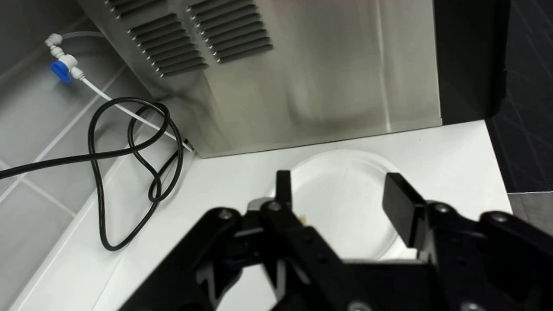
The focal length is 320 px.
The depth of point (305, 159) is 557 millimetres.
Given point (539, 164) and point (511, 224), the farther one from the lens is point (539, 164).
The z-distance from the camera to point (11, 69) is 447 millimetres.
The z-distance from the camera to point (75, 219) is 507 millimetres.
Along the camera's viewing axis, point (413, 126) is 504 millimetres out.
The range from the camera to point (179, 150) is 568 millimetres.
